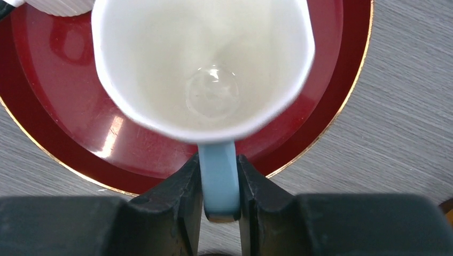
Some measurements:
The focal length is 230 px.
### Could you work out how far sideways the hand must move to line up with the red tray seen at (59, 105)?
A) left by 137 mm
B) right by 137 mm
A) left by 137 mm

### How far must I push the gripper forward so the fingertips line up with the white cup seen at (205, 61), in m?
0.017 m.

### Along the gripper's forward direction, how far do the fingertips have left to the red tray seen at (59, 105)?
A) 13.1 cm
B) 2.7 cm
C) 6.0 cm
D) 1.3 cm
C) 6.0 cm

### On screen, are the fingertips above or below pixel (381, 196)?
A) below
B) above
B) above

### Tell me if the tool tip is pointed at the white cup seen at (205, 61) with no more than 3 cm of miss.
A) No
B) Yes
A) No

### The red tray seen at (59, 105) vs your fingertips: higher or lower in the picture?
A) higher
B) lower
A) higher

